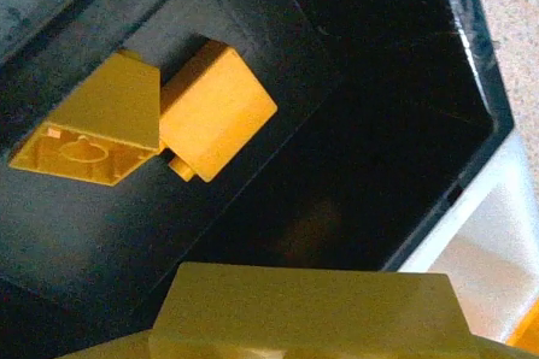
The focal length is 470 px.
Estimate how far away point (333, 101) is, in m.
0.205
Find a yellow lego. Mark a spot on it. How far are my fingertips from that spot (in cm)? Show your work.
Where the fingertips would meet: at (309, 353), depth ≈ 9.3 cm
Yellow lego: at (100, 134), depth ≈ 11.5 cm
Ahead = object depth - fingertip depth = 11.5 - 9.3 = 2.2 cm
Right of the fingertips ≈ -5.1 cm
Down from the fingertips ≈ -4.6 cm
Distance = √(ahead² + right² + down²) = √(2.2² + (-5.1)² + (-4.6)²) = 7.2 cm
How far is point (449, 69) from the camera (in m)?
0.148
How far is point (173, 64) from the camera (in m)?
0.162
